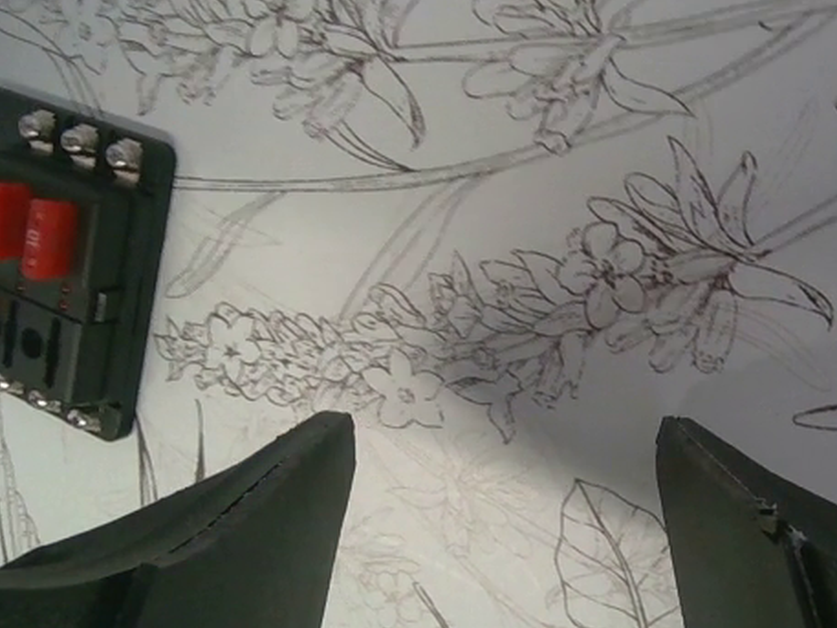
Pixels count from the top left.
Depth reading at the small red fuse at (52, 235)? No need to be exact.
170mm

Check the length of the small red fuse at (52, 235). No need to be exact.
19mm

